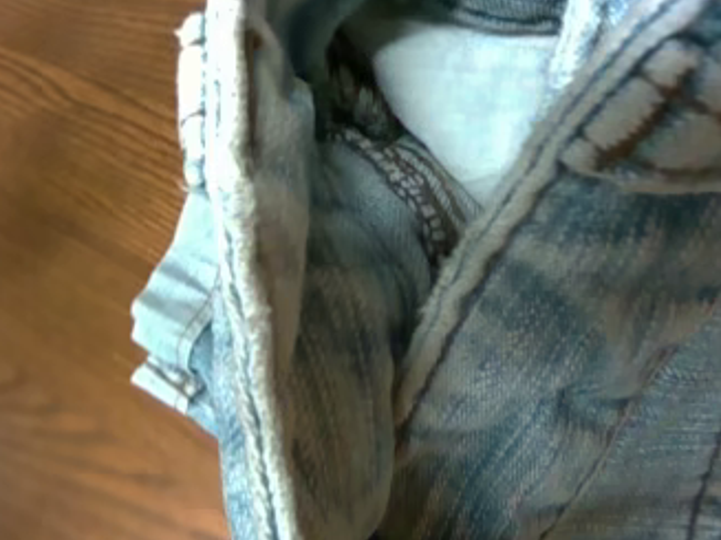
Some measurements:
> Any idea how far the point at x=100, y=380 is from the point at x=23, y=139? (Unit: inches)
5.5 in
> How far apart are the point at x=23, y=278 and the point at x=153, y=58 in real space, point to point? (Unit: inches)
5.5 in
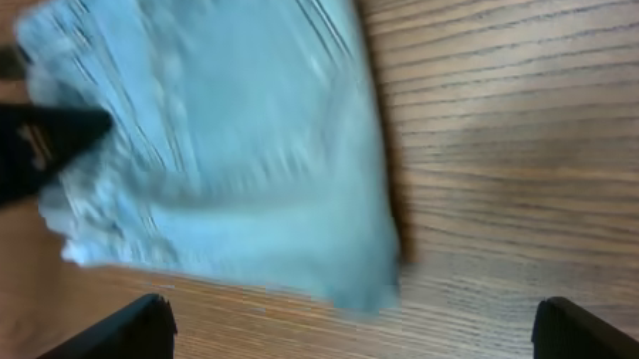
> Any idea how far the point at x=101, y=124 is from the point at x=635, y=236? (Unit: inches)
13.9 in
> How far apart are the point at x=415, y=173 and the point at x=426, y=345 in real space, point to point? (Unit: inches)
4.3 in
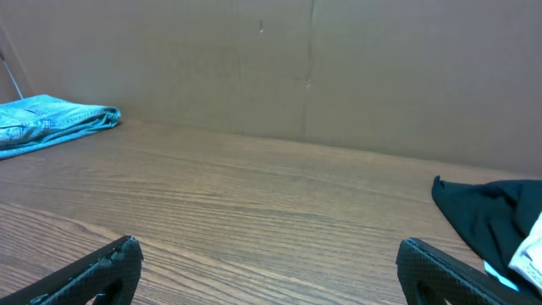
> Any idea how far the point at x=143, y=71 is from the point at x=506, y=21? (Unit: inches)
29.0 in
> How far apart are the point at x=103, y=175 and the point at x=346, y=148 in real space, point to point? (Unit: inches)
19.3 in
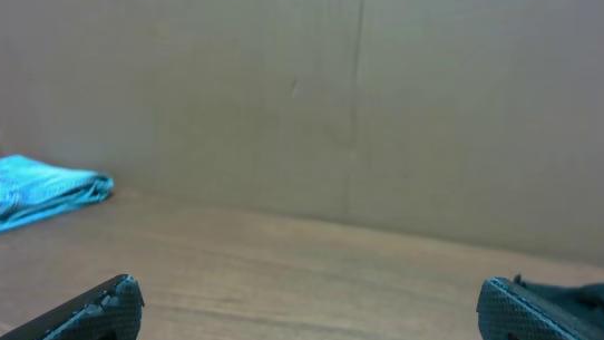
> Any idea how far the point at x=492, y=269 is from the point at x=185, y=7? (Unit: inches)
25.3 in
> How far apart are the point at x=283, y=295 and the point at x=484, y=120 in real space, point to point? (Unit: inches)
15.3 in
